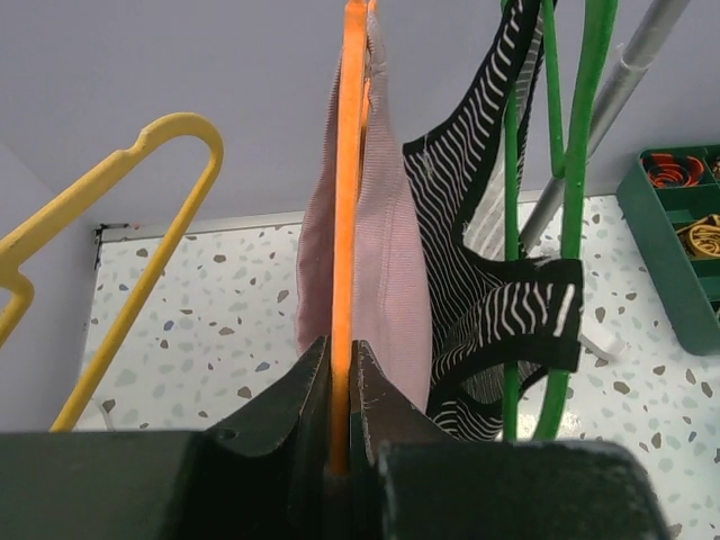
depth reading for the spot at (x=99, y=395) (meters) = 0.555
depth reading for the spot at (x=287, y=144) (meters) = 0.572
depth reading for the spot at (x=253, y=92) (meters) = 0.497
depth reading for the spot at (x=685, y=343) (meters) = 0.585
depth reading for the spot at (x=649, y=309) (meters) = 0.618
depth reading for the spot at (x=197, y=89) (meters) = 0.486
